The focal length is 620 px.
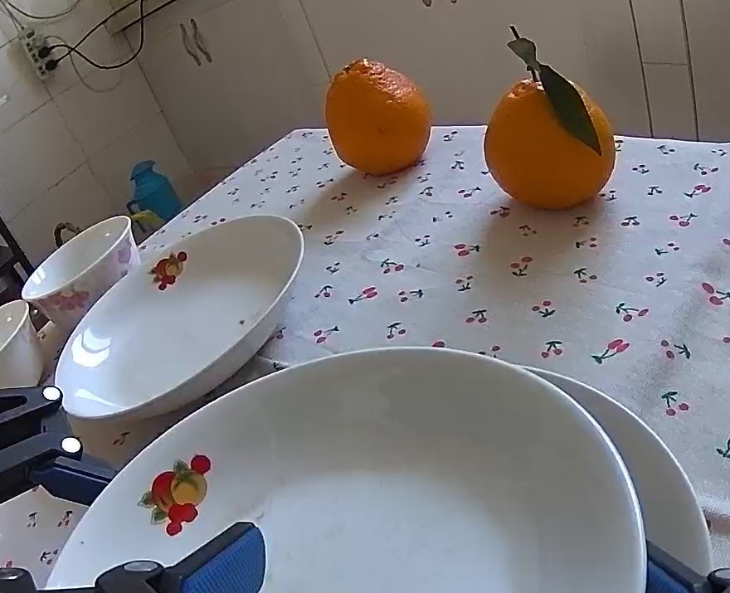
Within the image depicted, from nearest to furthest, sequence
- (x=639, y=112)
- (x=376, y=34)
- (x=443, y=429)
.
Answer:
(x=443, y=429) → (x=639, y=112) → (x=376, y=34)

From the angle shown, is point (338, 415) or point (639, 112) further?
point (639, 112)

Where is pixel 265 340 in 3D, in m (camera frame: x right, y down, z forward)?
(-0.055, 0.023, 0.336)

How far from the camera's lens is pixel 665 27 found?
2.789 feet

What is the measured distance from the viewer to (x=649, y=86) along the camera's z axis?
93.7cm

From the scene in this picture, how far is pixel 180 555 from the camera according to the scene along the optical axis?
0.182m

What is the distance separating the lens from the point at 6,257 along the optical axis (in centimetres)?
147.3

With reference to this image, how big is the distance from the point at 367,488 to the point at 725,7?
3.084ft

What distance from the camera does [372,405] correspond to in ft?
0.633

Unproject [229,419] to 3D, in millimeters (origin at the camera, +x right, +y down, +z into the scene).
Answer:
(-45, 39, 199)

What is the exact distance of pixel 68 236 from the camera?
1.778 meters

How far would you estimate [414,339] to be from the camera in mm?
318

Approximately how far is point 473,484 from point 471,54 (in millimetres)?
1127

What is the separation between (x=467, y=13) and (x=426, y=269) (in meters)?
0.906

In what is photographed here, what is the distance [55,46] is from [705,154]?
1.887 metres

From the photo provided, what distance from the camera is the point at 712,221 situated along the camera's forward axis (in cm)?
30.8

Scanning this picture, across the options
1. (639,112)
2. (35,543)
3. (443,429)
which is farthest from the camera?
(639,112)

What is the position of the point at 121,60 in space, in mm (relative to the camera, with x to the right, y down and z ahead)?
(-816, -802, 1849)

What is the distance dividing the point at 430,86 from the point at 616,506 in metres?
1.246

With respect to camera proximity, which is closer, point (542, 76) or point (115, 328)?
point (542, 76)

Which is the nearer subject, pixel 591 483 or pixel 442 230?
pixel 591 483

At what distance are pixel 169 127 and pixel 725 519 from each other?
214.9 cm

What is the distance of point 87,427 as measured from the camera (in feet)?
1.193
